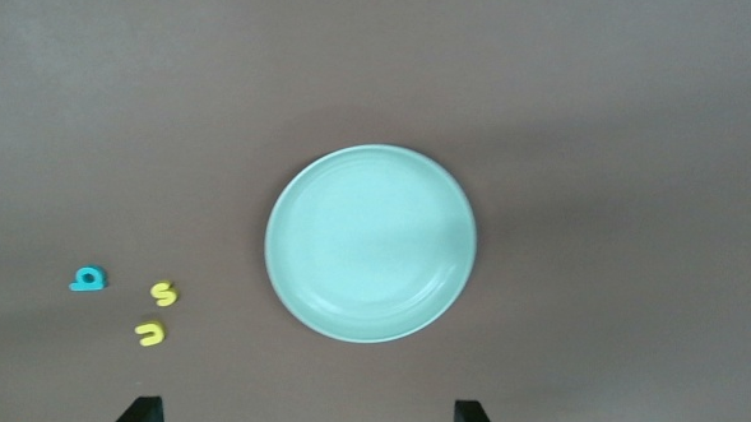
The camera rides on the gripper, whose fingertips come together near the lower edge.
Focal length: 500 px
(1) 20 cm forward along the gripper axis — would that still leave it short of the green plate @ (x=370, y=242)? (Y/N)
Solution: Y
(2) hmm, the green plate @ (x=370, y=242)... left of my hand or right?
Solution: The answer is right.
